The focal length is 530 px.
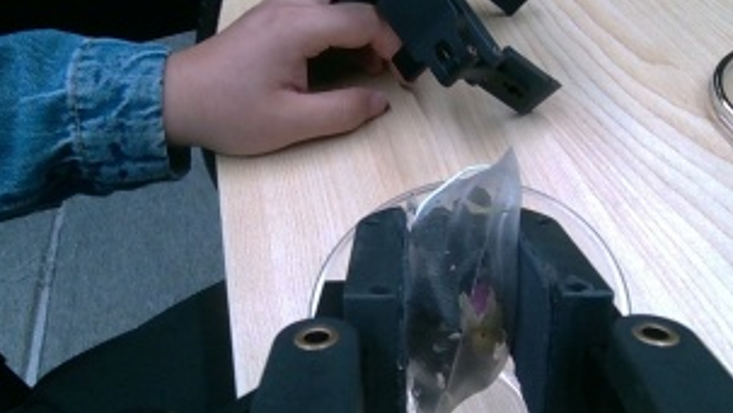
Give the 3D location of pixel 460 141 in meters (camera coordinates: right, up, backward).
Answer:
(0.050, 0.034, -0.273)

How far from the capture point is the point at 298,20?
0.262 metres

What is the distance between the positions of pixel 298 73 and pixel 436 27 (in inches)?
3.08

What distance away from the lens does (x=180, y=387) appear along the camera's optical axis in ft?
1.110

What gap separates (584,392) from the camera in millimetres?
76

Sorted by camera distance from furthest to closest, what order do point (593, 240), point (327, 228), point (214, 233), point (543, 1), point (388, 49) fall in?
point (214, 233)
point (543, 1)
point (388, 49)
point (327, 228)
point (593, 240)

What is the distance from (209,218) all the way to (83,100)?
0.947m

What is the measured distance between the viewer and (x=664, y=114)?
25.8cm

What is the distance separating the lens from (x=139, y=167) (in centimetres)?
28.1

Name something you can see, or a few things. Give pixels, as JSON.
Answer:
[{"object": "clear glass cup", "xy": [603, 269]}]

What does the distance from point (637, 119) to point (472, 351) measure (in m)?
0.218

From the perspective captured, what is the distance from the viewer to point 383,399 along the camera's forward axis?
7.8 cm

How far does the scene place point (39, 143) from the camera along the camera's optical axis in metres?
0.261

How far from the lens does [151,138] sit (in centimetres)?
27.1

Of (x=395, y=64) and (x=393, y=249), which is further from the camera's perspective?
(x=395, y=64)

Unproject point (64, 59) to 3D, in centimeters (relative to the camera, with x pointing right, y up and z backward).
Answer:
(-14.6, 7.1, -26.6)

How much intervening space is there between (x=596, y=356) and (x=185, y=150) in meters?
0.260

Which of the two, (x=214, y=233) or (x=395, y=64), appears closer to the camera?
(x=395, y=64)
